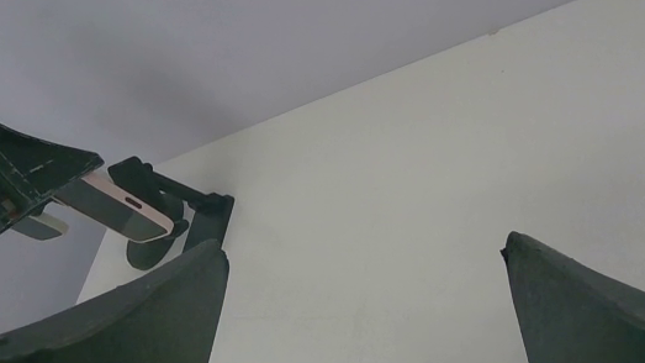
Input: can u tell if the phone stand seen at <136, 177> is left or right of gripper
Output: My answer: left.
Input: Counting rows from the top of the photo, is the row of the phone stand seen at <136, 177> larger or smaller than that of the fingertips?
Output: The row number is smaller for the phone stand seen at <136, 177>.
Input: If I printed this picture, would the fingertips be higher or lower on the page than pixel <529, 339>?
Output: In the picture, the fingertips appear higher than pixel <529, 339>.
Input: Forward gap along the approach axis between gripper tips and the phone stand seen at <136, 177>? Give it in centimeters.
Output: Around 25.2 cm to go.
